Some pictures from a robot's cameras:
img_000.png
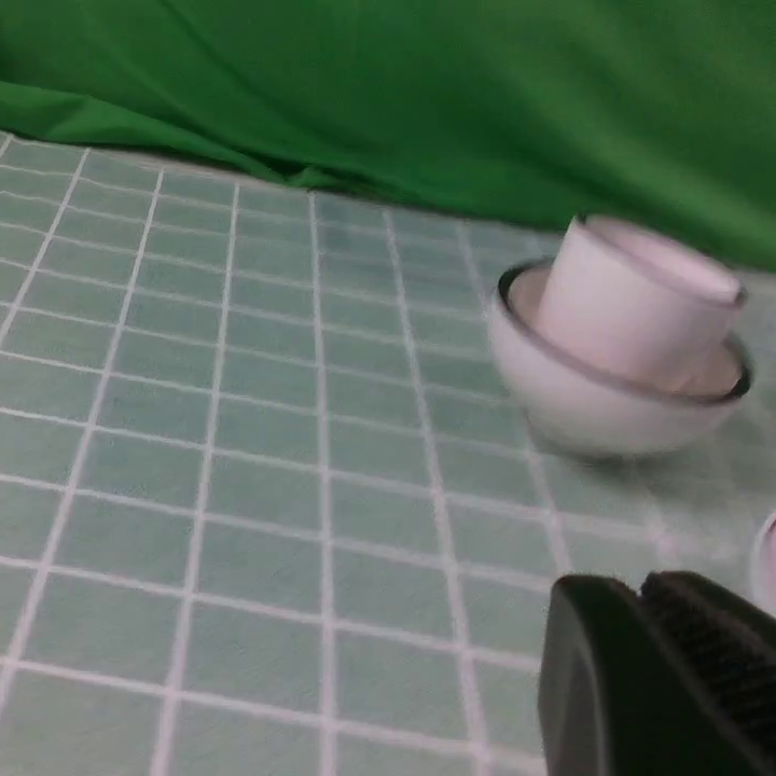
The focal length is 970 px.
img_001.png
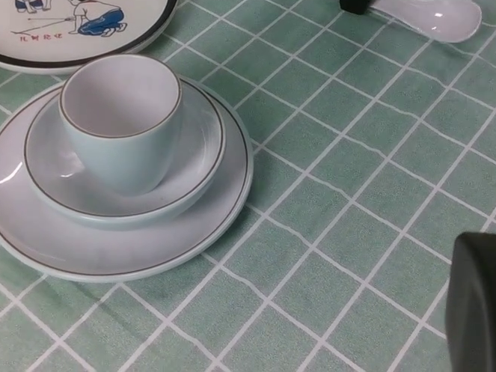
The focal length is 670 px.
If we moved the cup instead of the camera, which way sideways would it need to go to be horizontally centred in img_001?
right
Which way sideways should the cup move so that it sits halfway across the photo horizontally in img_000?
left
